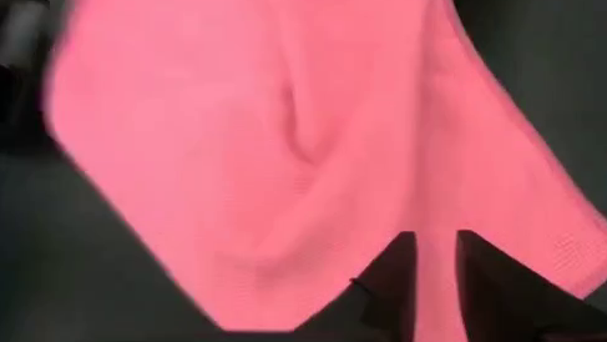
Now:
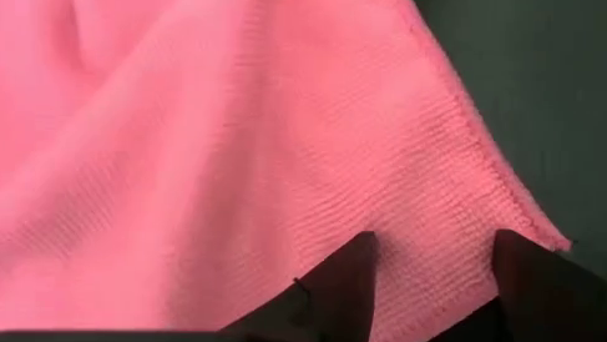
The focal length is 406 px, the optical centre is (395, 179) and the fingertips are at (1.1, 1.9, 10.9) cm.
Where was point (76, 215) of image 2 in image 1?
[318, 249]
